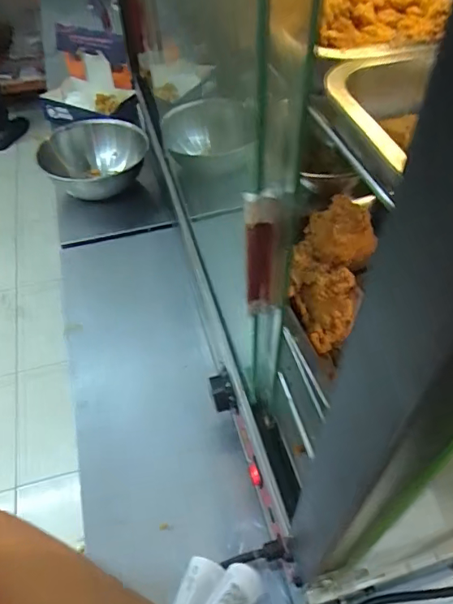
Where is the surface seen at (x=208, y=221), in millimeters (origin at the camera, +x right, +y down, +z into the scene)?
(-31, -138, 811)

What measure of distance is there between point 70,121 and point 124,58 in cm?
19.8

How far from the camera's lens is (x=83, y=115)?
3.064 ft

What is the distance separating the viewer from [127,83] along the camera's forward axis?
1076mm

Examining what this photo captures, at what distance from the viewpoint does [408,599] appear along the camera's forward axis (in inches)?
18.24

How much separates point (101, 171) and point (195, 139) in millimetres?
190

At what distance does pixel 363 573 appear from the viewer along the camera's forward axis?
0.366 metres

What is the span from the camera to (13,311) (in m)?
1.863

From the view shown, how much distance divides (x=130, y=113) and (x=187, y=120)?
0.366 feet

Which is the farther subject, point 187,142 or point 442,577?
point 187,142

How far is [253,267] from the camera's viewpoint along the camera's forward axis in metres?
0.295

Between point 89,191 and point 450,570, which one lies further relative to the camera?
point 89,191

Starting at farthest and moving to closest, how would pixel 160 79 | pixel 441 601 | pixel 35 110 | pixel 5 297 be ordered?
pixel 35 110, pixel 5 297, pixel 160 79, pixel 441 601

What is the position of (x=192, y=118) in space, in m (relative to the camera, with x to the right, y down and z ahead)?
(-0.065, -0.355, 0.916)

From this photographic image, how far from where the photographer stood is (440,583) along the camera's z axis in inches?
18.40

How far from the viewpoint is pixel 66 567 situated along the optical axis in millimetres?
308

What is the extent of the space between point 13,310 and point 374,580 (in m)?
1.785

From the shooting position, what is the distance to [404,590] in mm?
468

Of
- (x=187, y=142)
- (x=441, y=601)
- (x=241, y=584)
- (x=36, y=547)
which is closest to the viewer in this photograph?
(x=36, y=547)

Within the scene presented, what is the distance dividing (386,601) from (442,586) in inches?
2.29

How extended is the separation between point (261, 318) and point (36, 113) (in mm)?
2543

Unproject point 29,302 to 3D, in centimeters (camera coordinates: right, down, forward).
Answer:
(-76.4, 0.2, 183.5)

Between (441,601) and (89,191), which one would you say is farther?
(89,191)
